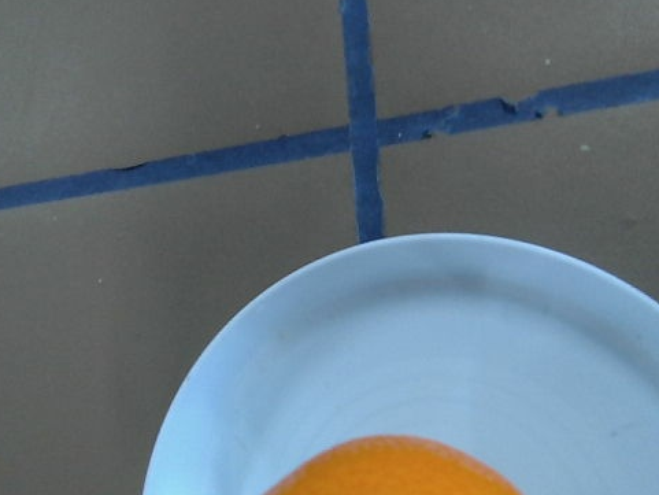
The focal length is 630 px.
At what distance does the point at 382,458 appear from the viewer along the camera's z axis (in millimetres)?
161

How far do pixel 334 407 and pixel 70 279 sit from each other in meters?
0.122

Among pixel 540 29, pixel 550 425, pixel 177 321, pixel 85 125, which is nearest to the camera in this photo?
pixel 550 425

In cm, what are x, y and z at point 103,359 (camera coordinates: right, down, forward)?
(-8.6, 4.3, 24.0)

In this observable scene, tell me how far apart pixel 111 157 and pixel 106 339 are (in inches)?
2.86

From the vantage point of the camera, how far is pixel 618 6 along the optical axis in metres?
0.203

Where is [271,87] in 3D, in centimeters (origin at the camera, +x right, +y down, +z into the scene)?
(-2.1, -5.9, 23.8)

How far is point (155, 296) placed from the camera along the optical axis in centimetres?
23.8

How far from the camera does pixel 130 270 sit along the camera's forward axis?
9.59 inches

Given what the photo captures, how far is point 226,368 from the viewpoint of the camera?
0.683 feet

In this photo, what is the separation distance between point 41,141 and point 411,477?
8.19 inches

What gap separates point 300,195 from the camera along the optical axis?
0.743 feet

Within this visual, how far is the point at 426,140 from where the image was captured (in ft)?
0.706

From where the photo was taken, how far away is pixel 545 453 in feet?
0.593

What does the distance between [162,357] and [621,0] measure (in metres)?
0.196

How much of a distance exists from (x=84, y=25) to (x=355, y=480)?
0.729 ft

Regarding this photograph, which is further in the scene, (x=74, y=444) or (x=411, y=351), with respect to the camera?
(x=74, y=444)

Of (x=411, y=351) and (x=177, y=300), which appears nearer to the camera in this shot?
(x=411, y=351)

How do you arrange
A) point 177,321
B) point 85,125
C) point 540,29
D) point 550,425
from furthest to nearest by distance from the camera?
point 85,125
point 177,321
point 540,29
point 550,425

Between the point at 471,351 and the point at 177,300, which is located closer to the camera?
the point at 471,351

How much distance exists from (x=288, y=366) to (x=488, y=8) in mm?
138

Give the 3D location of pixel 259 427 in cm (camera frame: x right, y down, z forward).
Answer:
(-2.3, 6.0, 20.9)

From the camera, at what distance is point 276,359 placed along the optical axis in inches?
8.24
